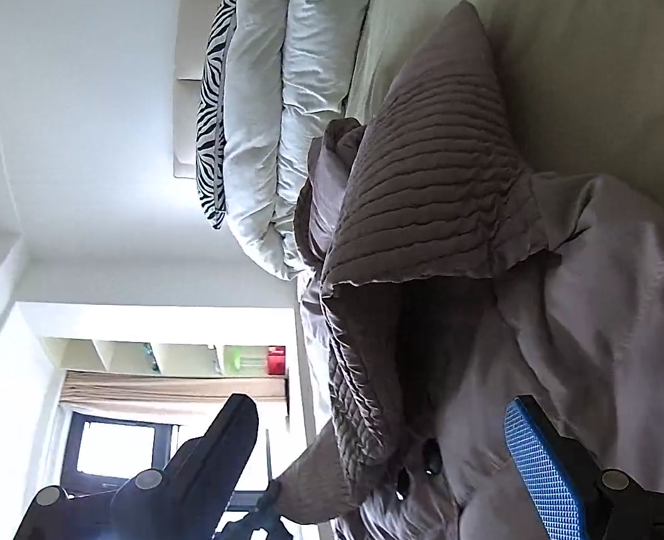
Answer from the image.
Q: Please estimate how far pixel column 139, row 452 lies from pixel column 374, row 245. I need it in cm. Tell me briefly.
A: Somewhere around 275.0 cm.
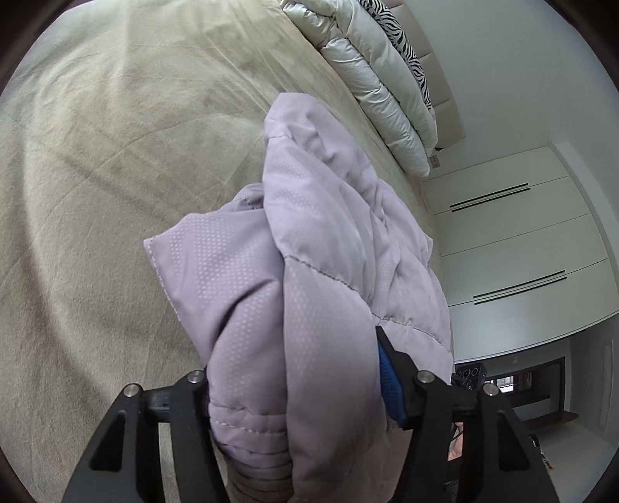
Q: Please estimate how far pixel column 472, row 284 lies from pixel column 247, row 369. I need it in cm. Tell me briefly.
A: Somewhere around 210.3 cm.
